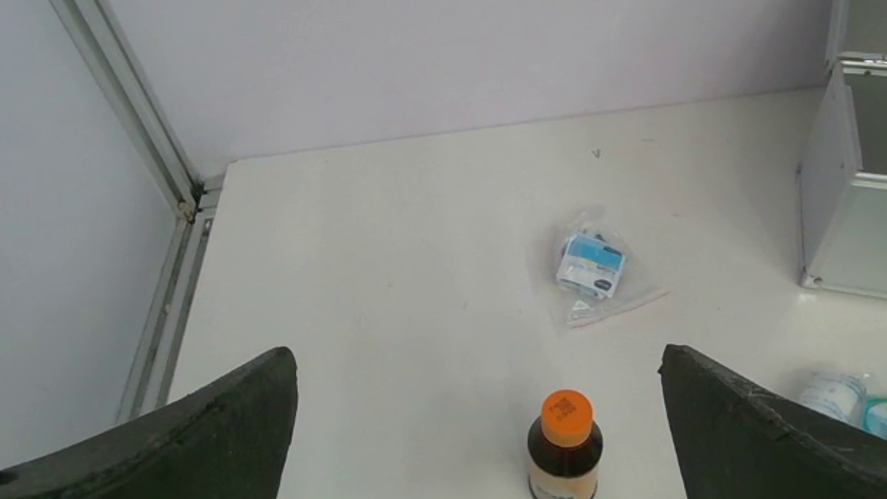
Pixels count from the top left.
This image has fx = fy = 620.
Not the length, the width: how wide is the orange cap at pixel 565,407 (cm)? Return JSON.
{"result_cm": 2.7}
